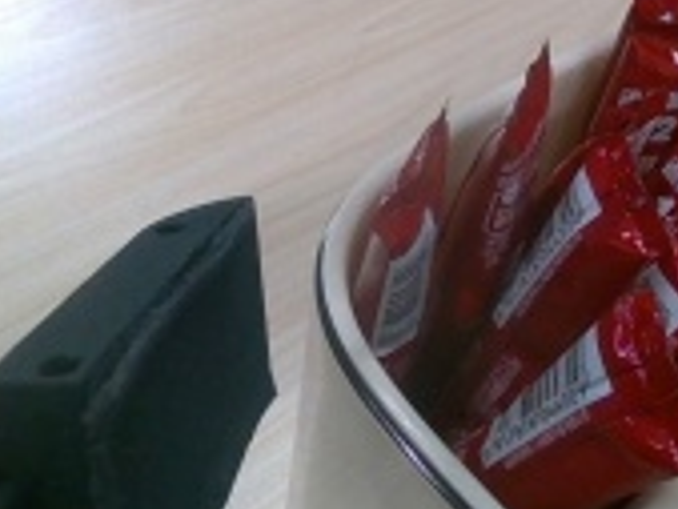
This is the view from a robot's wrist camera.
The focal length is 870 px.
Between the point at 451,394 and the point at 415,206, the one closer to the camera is the point at 415,206.
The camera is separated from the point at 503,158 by 14.1 centimeters.
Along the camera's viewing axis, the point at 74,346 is 7.3 centimeters out.
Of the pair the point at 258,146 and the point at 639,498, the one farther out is the point at 258,146.
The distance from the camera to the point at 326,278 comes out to 14.0 centimeters.
